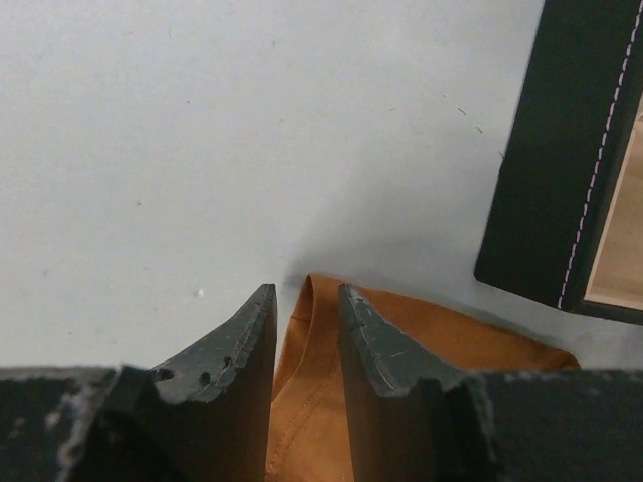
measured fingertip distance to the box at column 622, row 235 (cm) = 16.2
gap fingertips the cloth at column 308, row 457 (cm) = 7.3
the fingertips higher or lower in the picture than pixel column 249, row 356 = higher
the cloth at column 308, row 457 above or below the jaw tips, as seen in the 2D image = below
